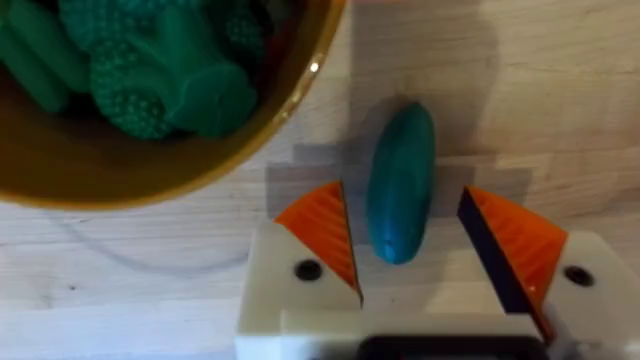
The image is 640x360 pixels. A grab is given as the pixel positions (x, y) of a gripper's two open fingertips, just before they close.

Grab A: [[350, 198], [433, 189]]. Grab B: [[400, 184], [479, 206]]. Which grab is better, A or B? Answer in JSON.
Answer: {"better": "A", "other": "finger_hits_object"}

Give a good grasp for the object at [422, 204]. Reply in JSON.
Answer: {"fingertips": [[344, 181], [442, 181]]}

